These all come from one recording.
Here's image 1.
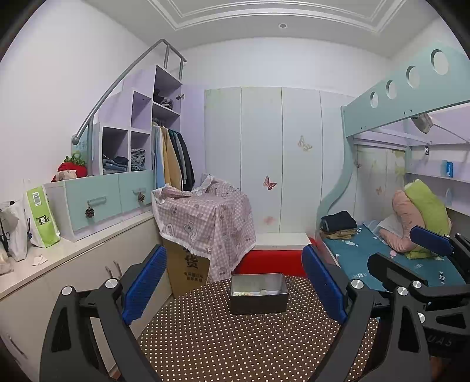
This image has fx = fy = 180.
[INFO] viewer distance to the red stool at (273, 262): 58.1 in
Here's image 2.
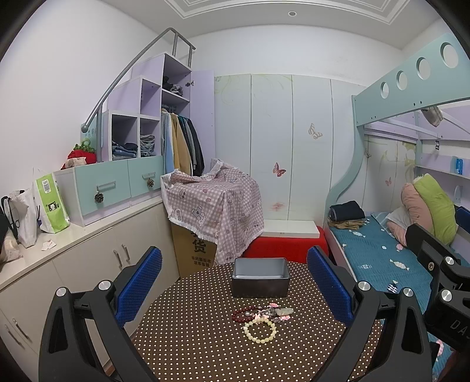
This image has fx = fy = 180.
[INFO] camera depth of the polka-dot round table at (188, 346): 10.4 in
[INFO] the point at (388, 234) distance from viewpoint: 45.4 in
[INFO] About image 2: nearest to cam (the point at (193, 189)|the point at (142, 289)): The point at (142, 289)
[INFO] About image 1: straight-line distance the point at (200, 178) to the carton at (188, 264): 34.3 in
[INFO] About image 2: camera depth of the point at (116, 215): 33.2 in
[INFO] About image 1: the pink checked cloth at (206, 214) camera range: 41.5 in
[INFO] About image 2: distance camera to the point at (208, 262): 48.8 in
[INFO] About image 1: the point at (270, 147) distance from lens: 65.6 in
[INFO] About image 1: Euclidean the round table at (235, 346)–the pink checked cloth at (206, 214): 32.0 in
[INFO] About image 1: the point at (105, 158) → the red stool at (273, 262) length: 57.9 in
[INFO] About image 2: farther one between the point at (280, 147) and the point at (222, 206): The point at (280, 147)
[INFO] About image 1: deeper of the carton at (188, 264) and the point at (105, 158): The carton at (188, 264)
